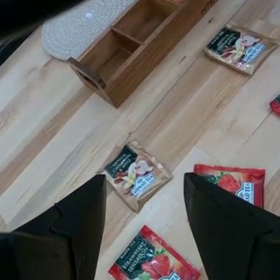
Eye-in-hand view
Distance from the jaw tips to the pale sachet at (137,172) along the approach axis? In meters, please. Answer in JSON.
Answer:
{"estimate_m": 0.186}
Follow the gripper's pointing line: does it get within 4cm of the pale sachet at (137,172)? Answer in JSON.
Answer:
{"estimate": false}
